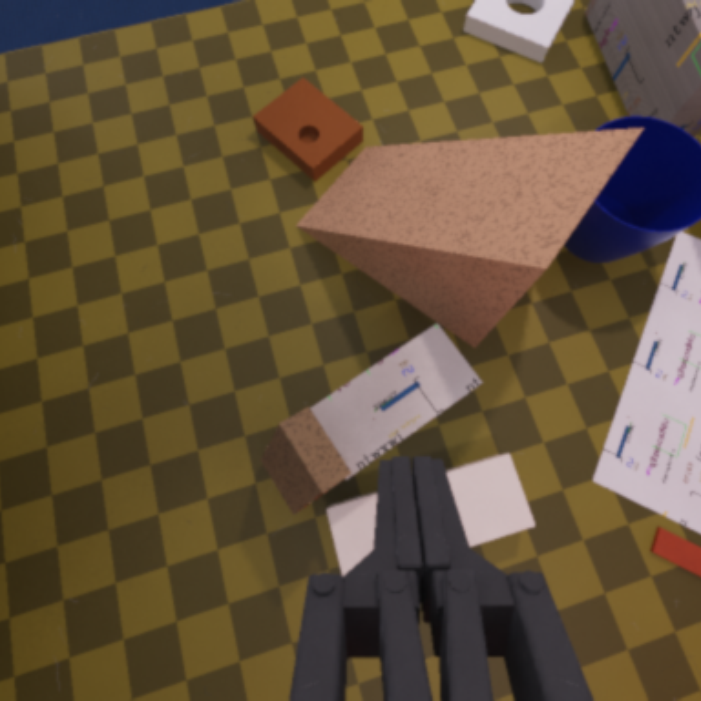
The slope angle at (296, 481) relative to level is 66 deg.
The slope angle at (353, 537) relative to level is 0 deg.
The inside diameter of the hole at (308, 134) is 1.7 centimeters.
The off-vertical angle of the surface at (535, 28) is 90 deg.
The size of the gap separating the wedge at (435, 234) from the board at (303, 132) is 0.5 centimeters.
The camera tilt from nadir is 15 deg.
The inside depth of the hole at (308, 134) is 0.9 centimeters.
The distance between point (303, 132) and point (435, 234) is 17.8 centimeters.
